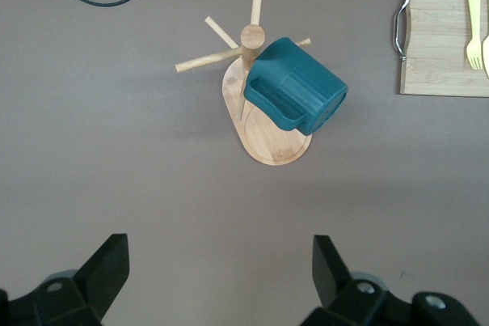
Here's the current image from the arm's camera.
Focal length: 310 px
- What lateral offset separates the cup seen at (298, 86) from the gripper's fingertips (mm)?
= right: 73
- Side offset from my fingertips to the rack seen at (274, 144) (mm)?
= right: 74
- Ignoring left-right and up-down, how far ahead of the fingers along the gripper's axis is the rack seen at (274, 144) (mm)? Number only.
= 433
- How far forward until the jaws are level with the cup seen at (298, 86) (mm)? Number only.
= 184
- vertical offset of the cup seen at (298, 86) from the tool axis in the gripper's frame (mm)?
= up: 99
